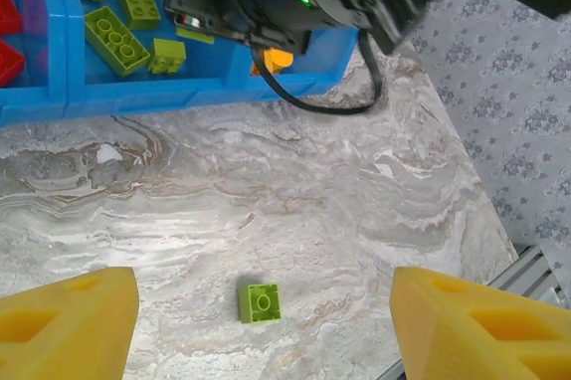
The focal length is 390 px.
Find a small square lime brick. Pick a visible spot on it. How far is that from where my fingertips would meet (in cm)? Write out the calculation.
Where the fingertips would meet: pixel (263, 288), depth ≈ 9.3 cm
Small square lime brick: pixel (261, 302), depth ≈ 35.3 cm
Forward = object depth - fingertip depth = 35.3 - 9.3 = 26.0 cm
Right of the fingertips ≈ 0.1 cm
Down from the fingertips ≈ 11.1 cm
Distance = √(forward² + right² + down²) = √(26.0² + 0.1² + 11.1²) = 28.3 cm
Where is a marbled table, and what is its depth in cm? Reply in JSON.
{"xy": [333, 190], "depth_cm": 47.2}
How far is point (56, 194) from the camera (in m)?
0.31
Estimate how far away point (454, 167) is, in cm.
62.8
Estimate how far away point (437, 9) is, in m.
0.75
